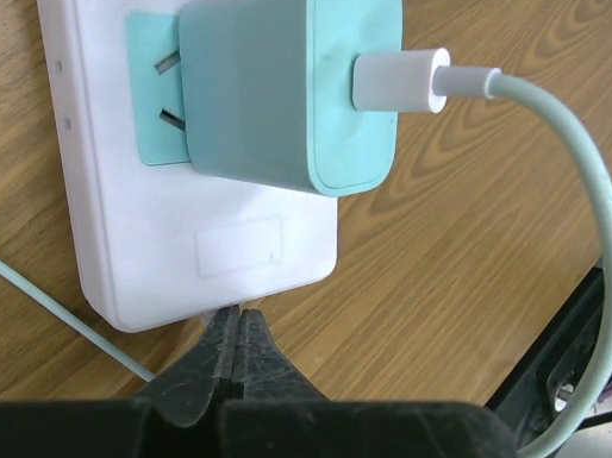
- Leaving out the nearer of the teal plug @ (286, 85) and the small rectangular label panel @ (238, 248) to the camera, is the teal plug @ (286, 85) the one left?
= no
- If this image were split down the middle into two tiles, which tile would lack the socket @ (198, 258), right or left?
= right
